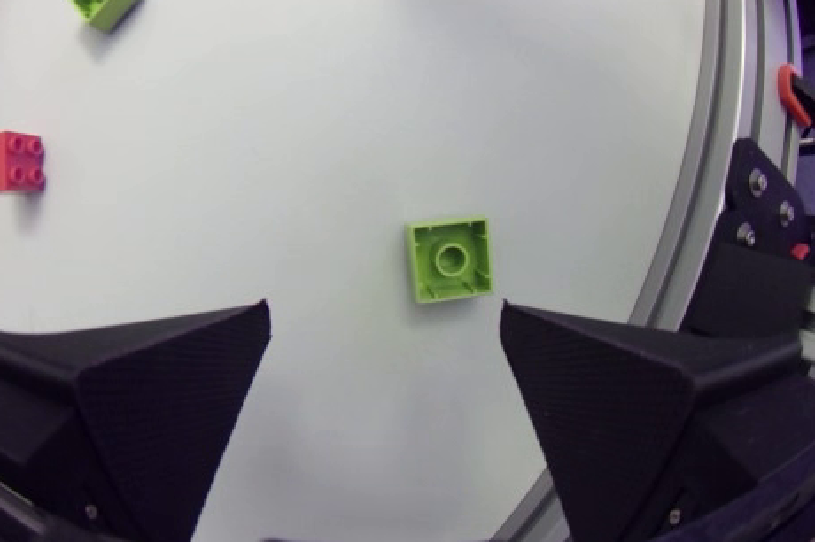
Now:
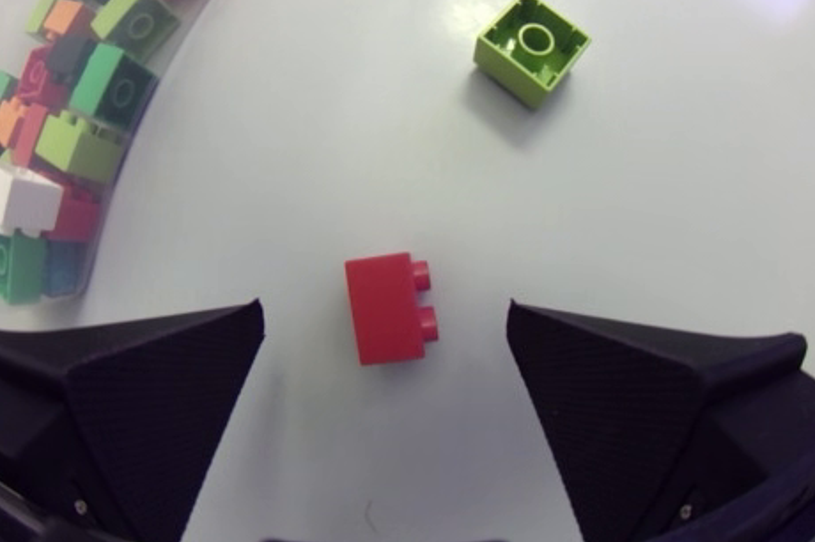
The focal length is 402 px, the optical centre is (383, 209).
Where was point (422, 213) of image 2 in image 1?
[52, 107]
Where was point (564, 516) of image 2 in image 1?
hidden
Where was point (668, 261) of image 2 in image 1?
[198, 139]
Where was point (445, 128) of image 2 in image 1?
[72, 51]
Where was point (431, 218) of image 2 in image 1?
[55, 110]
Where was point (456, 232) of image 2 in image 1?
[64, 118]
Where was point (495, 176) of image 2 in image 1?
[88, 79]
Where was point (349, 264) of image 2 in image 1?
out of view
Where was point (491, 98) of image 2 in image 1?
[99, 26]
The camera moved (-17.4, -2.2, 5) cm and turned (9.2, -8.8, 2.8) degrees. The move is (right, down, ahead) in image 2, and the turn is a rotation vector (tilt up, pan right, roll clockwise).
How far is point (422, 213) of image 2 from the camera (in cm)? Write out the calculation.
Same point in image 1: (52, 107)
Lens distortion: too large to triangulate
Depth by eye ≈ 14.5 cm
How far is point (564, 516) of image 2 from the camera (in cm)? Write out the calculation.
Same point in image 1: hidden, so can't triangulate
Depth by eye ≈ 12.2 cm
